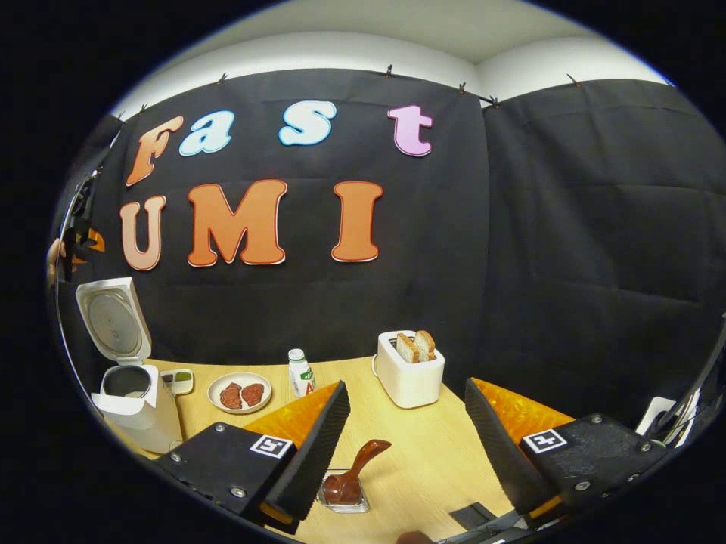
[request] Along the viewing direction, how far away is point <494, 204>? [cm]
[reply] 81.1cm
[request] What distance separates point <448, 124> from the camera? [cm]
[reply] 76.9cm
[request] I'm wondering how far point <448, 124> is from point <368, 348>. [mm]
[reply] 1066mm
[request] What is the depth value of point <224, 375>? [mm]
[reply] 655mm
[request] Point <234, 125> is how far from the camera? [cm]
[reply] 61.5cm
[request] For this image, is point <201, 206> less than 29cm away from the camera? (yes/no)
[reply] No
